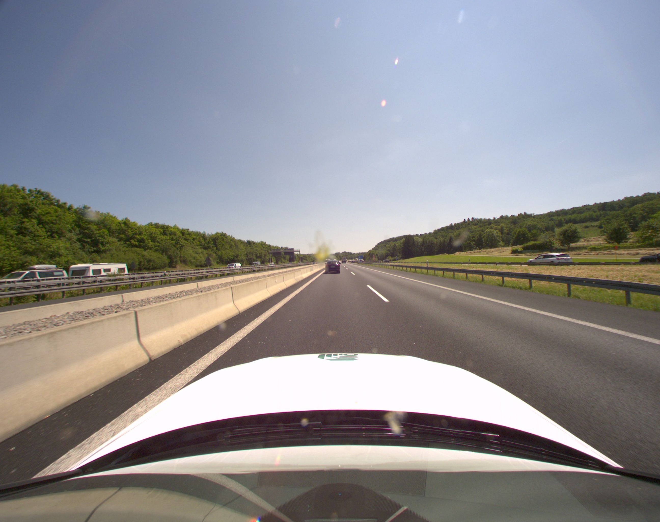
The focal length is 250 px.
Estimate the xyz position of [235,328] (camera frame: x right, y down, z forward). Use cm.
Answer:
(-226, 156, 562)

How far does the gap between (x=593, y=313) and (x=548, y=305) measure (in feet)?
3.76

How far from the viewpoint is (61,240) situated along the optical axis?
1537 inches

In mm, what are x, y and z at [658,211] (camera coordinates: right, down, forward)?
(69195, -10152, 52744)

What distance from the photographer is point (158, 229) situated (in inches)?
2399

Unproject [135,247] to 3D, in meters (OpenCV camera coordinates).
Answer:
(-41.98, -2.47, 51.98)

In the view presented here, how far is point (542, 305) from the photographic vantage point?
7803mm

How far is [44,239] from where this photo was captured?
33760 millimetres

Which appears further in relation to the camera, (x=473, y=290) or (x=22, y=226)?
(x=22, y=226)

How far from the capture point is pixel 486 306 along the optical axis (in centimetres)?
783

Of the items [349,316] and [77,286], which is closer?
[349,316]

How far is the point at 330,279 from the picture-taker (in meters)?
19.8

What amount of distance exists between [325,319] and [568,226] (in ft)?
284

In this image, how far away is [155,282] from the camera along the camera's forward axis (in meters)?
28.0

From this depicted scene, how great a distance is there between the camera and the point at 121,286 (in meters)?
22.9

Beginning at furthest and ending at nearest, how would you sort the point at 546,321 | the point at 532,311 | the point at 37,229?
the point at 37,229 → the point at 532,311 → the point at 546,321

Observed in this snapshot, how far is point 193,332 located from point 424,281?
15.1 m

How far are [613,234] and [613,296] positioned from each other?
2883 inches

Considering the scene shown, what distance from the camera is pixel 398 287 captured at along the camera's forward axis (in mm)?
13452

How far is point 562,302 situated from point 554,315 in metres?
2.88

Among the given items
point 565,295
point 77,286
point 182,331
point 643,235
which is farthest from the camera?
point 643,235

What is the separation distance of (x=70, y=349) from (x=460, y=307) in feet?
27.9

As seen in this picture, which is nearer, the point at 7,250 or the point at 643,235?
the point at 7,250
